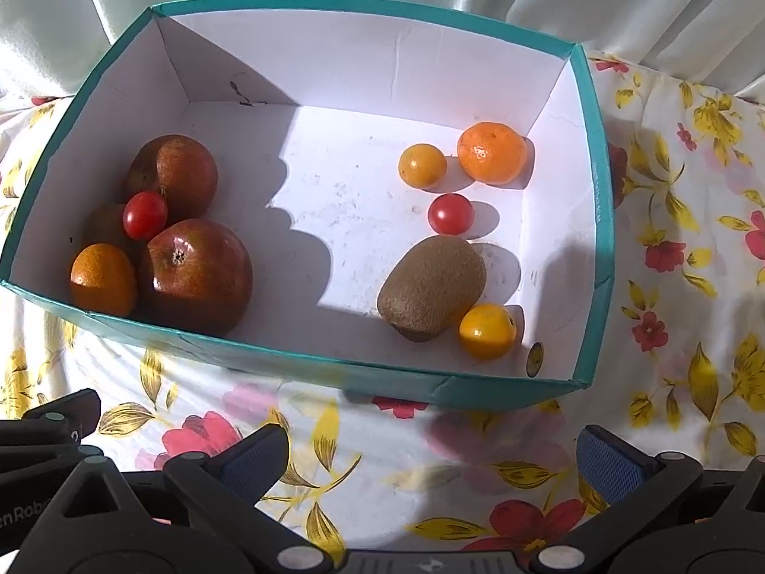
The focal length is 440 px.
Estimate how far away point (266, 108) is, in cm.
30.0
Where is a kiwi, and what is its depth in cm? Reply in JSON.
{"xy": [431, 286], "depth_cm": 24.3}
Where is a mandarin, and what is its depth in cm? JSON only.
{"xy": [492, 152], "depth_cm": 27.6}
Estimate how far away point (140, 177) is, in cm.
22.3
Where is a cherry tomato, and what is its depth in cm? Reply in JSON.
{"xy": [145, 215], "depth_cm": 20.3}
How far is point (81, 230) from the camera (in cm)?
20.9
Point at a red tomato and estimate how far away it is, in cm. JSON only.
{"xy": [450, 213], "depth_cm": 27.1}
